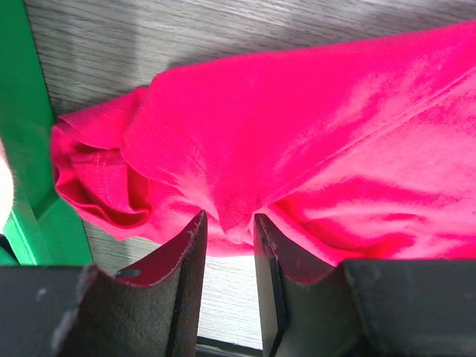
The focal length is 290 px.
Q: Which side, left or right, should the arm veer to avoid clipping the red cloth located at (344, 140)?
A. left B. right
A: A
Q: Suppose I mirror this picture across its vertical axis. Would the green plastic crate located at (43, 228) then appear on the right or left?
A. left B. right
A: B
